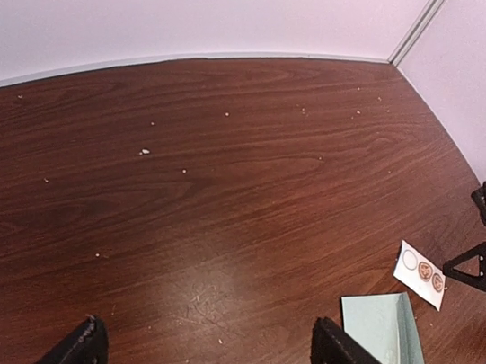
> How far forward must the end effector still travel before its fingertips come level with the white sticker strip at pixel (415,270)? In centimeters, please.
21.4 cm
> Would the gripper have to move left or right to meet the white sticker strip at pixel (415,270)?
Right
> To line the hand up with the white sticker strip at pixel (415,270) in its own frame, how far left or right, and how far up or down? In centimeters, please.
30.7 cm right, then 18.7 cm down
